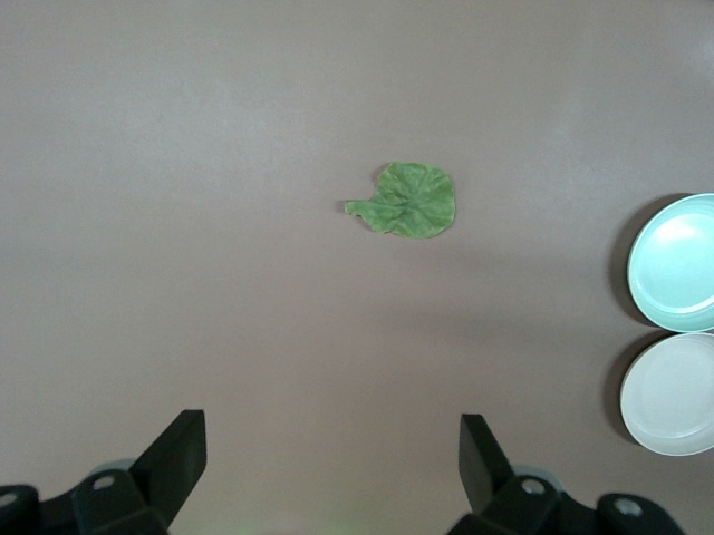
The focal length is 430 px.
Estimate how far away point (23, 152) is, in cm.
57.8
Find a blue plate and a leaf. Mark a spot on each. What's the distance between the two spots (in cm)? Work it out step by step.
Blue plate: pixel (671, 266), depth ≈ 61.8 cm
Leaf: pixel (413, 205), depth ≈ 59.7 cm
Difference in the image plane ≈ 38.5 cm
Depth difference = 61.8 - 59.7 = 2.1 cm
Distance = sqrt(difference in the image plane^2 + depth difference^2) = sqrt(38.5^2 + 2.1^2) = 38.6 cm
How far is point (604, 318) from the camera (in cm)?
63.6
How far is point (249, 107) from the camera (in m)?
0.573
